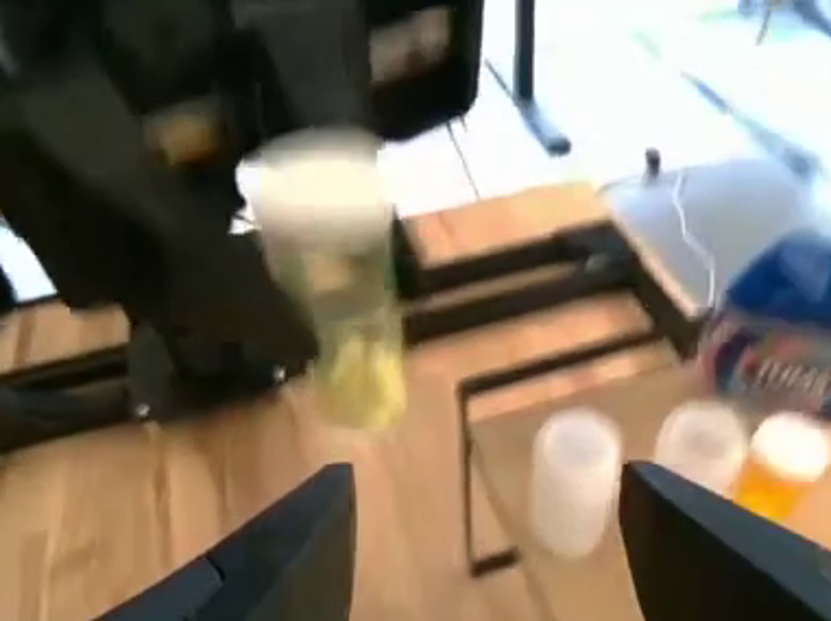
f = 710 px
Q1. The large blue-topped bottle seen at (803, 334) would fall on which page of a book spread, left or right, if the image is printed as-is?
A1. right

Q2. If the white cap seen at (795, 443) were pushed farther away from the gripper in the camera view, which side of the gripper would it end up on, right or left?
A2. right

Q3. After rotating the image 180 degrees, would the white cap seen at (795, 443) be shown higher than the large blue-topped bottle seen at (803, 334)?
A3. yes

